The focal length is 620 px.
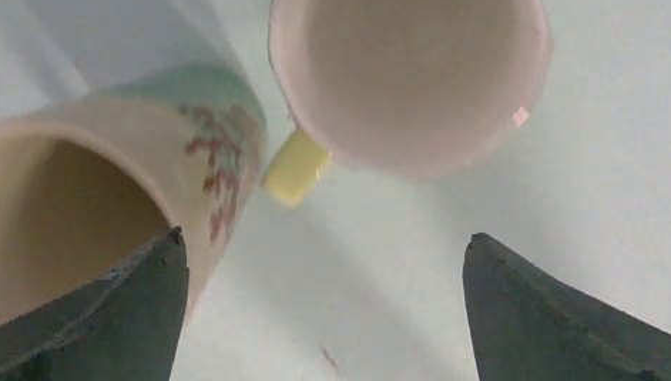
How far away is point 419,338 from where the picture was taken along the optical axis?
356 mm

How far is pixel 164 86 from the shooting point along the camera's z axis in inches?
10.71

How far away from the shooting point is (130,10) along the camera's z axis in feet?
1.003

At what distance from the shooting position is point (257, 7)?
11.68 inches

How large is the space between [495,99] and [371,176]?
0.140 m

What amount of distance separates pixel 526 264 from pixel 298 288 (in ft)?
0.795

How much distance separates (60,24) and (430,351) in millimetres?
270

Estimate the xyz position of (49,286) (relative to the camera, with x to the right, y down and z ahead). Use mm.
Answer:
(-108, 36, 232)

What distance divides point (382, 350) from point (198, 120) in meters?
0.192

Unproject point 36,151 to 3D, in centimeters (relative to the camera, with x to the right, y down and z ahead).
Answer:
(-10.7, -1.4, 21.8)

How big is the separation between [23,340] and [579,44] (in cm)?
26.9

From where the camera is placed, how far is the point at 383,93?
201mm

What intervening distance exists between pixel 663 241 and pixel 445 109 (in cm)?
18.7

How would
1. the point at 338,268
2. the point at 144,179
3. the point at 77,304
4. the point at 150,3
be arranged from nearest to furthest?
the point at 77,304 → the point at 144,179 → the point at 150,3 → the point at 338,268

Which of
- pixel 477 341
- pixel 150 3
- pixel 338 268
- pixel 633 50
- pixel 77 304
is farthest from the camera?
pixel 338 268

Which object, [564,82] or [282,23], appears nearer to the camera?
[282,23]

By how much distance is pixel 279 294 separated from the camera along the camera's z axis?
1.170ft

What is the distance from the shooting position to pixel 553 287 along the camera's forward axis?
11.0cm

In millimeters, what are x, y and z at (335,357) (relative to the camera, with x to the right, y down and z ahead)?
(0, 99, 369)

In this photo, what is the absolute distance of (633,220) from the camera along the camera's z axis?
0.313m

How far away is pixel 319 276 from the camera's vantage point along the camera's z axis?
0.349 metres

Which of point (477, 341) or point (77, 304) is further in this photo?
point (477, 341)

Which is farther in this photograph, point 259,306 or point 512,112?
point 259,306
